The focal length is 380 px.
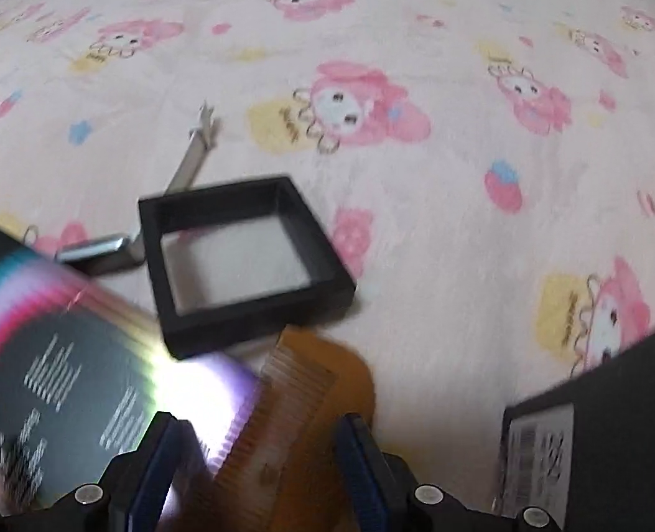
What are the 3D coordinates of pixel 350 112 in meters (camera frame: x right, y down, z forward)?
(0.015, -0.086, 0.204)

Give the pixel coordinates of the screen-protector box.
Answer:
(45,369)

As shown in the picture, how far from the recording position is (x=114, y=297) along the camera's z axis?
132mm

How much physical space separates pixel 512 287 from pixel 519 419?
6.0 centimetres

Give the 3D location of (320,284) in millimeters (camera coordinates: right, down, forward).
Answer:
(-2, 6, 136)

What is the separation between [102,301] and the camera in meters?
0.131

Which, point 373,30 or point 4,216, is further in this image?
point 373,30

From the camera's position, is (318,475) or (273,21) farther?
(273,21)

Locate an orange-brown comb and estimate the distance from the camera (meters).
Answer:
[263,487], 0.106 meters

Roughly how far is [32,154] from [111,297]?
0.514 feet

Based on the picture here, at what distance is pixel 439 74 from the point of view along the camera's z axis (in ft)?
0.752

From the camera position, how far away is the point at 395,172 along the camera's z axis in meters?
0.183

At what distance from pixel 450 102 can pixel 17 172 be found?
0.923ft

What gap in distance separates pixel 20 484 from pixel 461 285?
19.7 cm

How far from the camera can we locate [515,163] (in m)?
0.199

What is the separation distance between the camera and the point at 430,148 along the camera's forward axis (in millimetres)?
193

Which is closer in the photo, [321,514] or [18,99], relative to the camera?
[321,514]

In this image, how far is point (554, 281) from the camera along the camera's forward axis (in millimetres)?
172

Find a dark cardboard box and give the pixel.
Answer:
(636,456)

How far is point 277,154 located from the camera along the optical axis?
189 millimetres
